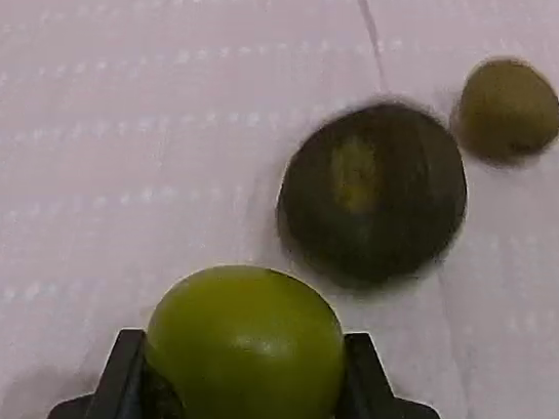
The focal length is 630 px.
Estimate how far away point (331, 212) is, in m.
0.125
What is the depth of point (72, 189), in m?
0.148
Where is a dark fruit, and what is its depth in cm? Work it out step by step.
Location: (371, 204)
Opposite edges: (308, 261), (443, 127)
Size in pixels = √((443 − 308)² + (261 − 127)²) = 190 px
True size ≈ 4.0 cm
Depth = focal length × true size ÷ size in pixels = 630 × 4.0 ÷ 190 = 13.3 cm
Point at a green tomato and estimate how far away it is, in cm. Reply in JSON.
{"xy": [246, 347], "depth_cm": 9.7}
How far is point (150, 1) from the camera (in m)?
0.173
